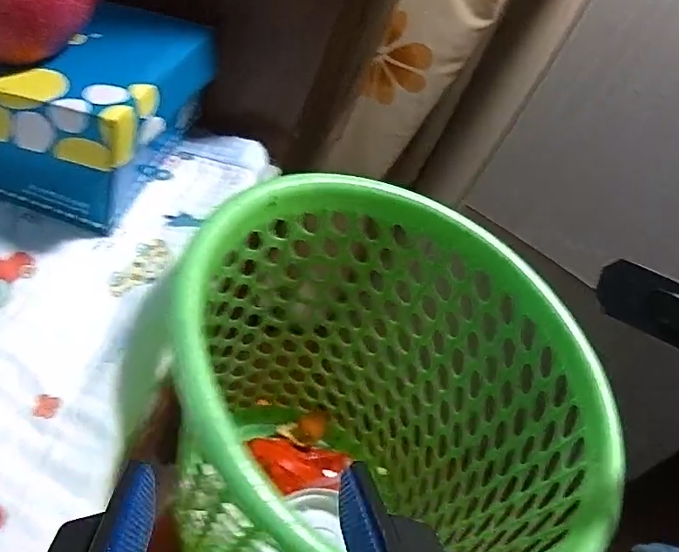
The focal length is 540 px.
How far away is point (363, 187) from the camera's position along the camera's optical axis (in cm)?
34.5

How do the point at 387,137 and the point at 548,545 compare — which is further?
the point at 387,137

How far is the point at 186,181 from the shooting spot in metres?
0.36

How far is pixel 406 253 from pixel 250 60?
18.0 cm

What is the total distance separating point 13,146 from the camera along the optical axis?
0.827 ft

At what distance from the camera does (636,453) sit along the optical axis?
0.92 m

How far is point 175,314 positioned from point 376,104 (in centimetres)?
55.1

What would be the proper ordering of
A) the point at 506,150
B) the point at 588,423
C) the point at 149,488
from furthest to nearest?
1. the point at 506,150
2. the point at 588,423
3. the point at 149,488

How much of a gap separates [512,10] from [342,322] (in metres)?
0.58

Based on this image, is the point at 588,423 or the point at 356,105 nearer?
the point at 588,423

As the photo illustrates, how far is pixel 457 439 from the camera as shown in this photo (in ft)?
1.33

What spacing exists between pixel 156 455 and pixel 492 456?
241 millimetres

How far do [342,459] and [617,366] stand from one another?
1.797 feet

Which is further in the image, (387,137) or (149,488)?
(387,137)

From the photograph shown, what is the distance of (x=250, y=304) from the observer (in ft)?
1.15

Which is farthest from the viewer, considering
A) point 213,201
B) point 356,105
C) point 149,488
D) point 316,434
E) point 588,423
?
point 356,105

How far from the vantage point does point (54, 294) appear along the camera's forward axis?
25.4 centimetres

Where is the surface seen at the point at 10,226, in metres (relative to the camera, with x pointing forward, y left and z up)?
(0.274, 0.191, 0.034)

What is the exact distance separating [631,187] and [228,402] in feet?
1.74

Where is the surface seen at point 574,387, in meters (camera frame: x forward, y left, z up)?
(0.323, -0.156, -0.067)

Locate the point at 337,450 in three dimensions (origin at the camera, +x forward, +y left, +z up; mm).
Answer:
(477, -1, -159)

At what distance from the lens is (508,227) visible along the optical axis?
67.4 cm

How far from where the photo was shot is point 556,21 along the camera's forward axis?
0.55 m
